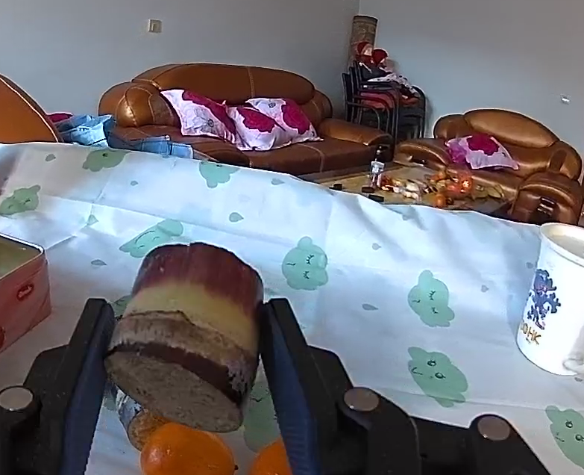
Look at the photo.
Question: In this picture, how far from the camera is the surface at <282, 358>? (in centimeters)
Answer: Looks like 10.2 centimeters.

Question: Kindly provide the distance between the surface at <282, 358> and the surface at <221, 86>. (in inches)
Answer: 122.5 inches or so.

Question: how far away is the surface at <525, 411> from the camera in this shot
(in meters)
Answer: 0.271 meters.

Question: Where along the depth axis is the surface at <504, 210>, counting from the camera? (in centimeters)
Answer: Its depth is about 220.5 centimeters.

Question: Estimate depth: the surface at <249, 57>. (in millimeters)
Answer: The camera is 3470 millimeters from the surface at <249, 57>.

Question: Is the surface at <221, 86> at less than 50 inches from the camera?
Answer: No

